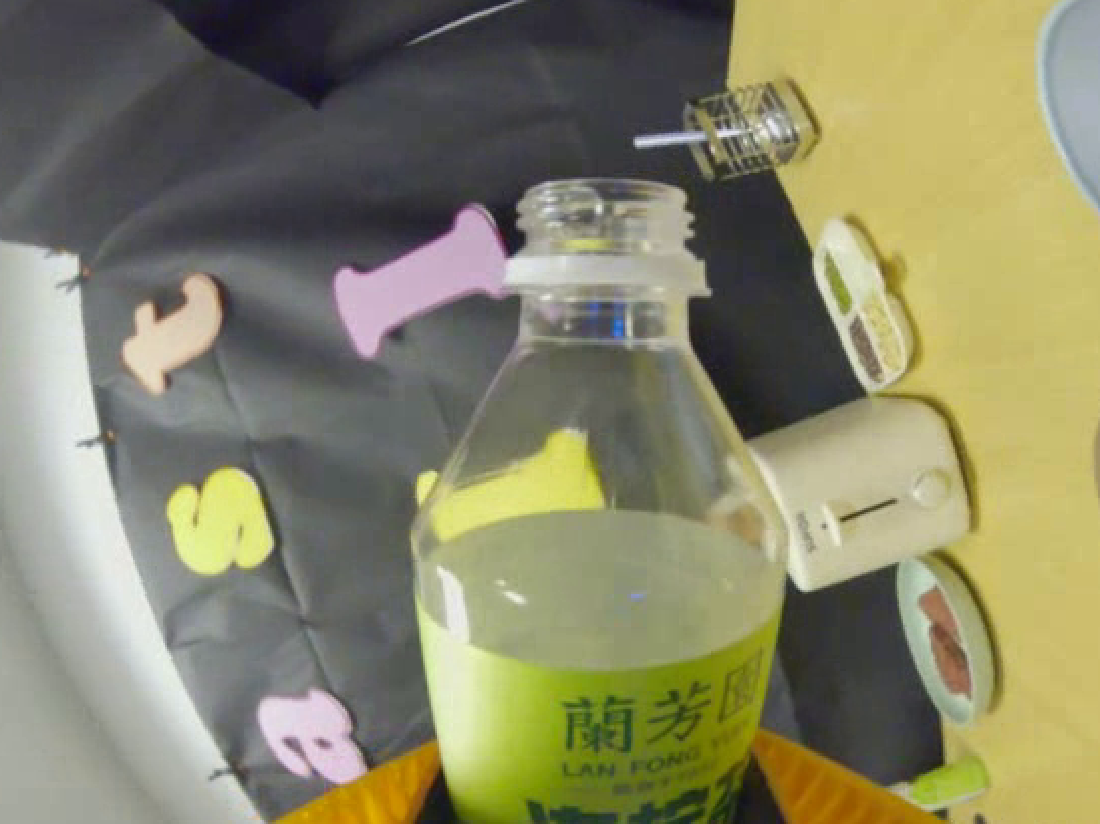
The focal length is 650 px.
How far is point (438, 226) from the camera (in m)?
0.856
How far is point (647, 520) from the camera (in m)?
0.090
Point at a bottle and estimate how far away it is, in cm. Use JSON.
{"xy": [595, 526], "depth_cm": 8.9}
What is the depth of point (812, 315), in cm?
75.9
